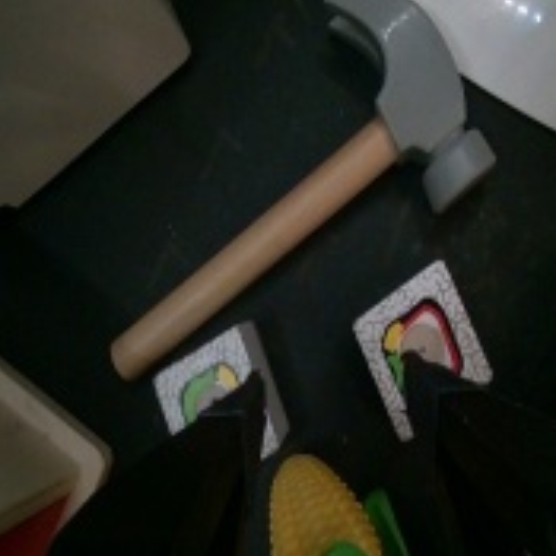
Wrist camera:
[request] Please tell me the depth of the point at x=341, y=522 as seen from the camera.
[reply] 16.4 cm
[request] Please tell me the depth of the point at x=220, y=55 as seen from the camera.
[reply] 21.2 cm
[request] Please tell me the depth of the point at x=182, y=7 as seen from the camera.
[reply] 21.7 cm
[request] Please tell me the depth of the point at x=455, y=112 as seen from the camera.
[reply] 16.8 cm
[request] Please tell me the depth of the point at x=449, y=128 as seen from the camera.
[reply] 16.9 cm
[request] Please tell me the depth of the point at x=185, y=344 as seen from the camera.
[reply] 20.9 cm
